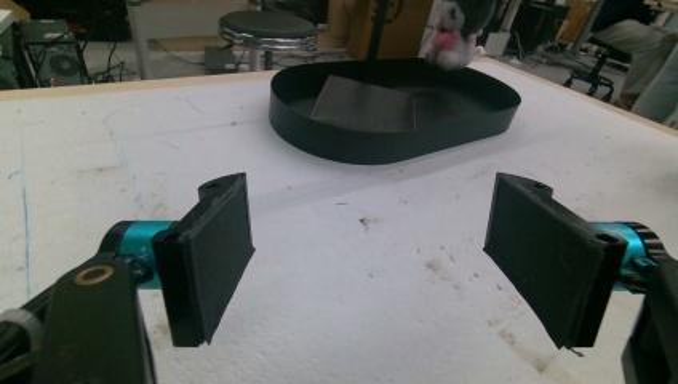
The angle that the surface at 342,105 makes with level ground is 10 degrees.
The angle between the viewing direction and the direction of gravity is 54 degrees.
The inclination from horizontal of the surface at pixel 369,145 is 89 degrees.
